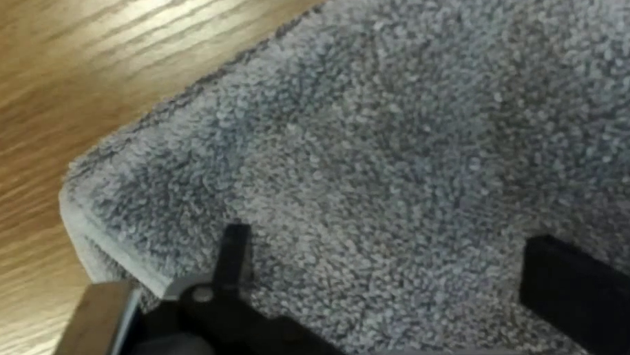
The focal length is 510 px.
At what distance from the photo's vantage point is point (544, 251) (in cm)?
14.6

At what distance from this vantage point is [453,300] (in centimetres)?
16.4

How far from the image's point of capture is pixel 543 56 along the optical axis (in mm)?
153

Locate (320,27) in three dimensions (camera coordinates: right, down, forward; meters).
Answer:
(0.002, -0.046, 0.156)

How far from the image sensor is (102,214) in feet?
0.542

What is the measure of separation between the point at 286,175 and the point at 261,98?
0.026 m

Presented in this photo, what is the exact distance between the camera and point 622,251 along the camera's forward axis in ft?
0.525

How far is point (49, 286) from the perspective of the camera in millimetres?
186

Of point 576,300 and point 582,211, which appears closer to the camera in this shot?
point 576,300

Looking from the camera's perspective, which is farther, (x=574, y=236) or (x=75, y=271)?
(x=75, y=271)

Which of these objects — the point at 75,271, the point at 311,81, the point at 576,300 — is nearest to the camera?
the point at 576,300

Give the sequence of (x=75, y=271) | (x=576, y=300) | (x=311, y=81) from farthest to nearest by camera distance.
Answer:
(x=75, y=271) > (x=311, y=81) > (x=576, y=300)

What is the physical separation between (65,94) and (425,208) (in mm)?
126

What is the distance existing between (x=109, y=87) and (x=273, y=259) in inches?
3.13

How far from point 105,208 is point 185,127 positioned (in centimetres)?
3.8

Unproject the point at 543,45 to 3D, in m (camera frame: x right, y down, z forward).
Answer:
(0.068, -0.039, 0.153)

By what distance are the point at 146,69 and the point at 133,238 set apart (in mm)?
56

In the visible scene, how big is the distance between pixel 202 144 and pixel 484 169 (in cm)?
9.0

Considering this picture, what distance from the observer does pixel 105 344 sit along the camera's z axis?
94mm

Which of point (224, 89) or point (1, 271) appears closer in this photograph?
point (224, 89)

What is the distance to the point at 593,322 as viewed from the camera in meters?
0.128

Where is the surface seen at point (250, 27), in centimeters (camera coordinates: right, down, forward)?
(-2.0, -4.7, 16.0)

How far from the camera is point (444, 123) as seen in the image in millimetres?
159
